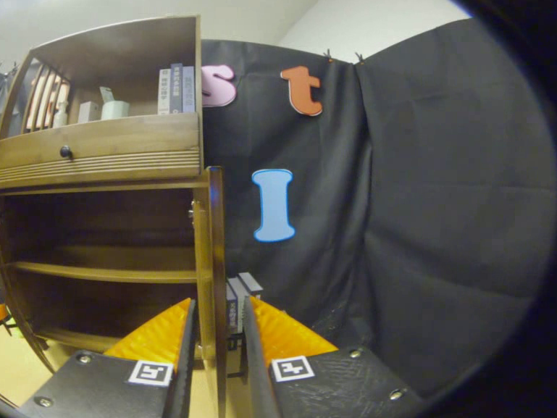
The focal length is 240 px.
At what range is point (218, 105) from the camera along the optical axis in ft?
2.644

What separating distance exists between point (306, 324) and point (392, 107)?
1.120m

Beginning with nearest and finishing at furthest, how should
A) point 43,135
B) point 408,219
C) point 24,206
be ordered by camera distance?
point 43,135
point 24,206
point 408,219

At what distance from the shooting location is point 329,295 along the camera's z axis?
0.980 meters

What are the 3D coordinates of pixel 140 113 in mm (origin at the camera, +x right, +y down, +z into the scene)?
(-461, -389, 652)

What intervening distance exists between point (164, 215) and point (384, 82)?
1122mm

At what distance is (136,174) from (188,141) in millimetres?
123

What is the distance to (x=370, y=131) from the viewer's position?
37.12 inches

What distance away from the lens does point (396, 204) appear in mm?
821

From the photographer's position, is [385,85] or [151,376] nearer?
[151,376]

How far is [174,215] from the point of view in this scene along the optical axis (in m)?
0.734

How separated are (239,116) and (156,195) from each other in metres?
0.463

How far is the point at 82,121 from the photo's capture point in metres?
0.517

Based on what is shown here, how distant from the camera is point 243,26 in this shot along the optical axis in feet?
6.705

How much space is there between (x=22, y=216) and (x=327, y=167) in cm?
109.8

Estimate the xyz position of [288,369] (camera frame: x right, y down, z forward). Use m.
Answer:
(0.009, 0.066, 0.068)

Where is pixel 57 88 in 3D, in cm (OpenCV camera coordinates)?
(-84.0, -57.8, 49.8)

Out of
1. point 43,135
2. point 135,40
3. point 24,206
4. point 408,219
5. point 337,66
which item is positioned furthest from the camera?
point 337,66

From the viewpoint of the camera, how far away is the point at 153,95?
669 millimetres

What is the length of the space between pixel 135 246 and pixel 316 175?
0.740 m

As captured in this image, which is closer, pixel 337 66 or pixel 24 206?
pixel 24 206

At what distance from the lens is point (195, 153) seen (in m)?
0.406

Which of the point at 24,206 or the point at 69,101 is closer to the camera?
the point at 24,206
